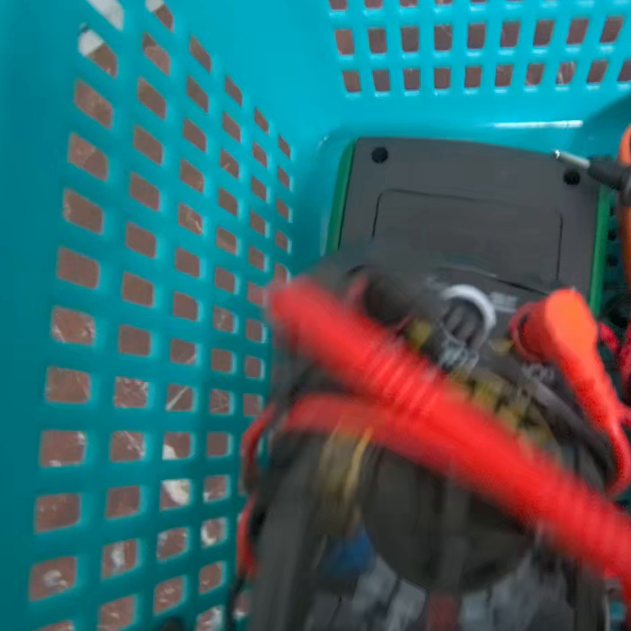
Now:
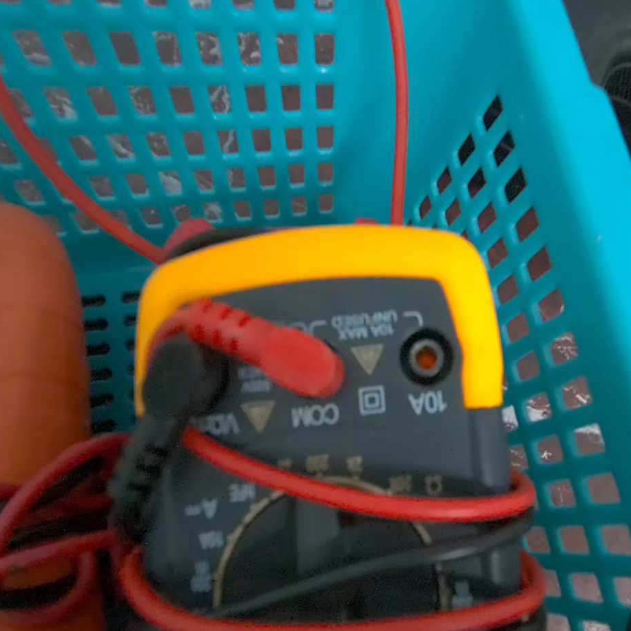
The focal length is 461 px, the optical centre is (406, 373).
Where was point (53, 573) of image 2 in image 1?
out of view
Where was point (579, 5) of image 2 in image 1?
out of view
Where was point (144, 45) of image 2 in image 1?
out of view
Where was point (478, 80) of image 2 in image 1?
out of view
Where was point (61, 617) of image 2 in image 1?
out of view
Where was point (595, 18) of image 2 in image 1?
out of view
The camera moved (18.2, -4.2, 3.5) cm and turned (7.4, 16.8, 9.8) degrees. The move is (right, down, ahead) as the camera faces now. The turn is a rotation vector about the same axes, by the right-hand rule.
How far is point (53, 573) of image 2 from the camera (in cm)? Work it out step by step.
Same point in image 1: out of view, so can't triangulate
Depth by eye ≈ 9.8 cm
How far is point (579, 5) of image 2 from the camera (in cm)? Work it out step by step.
Same point in image 1: out of view, so can't triangulate
Depth by eye ≈ 17.6 cm
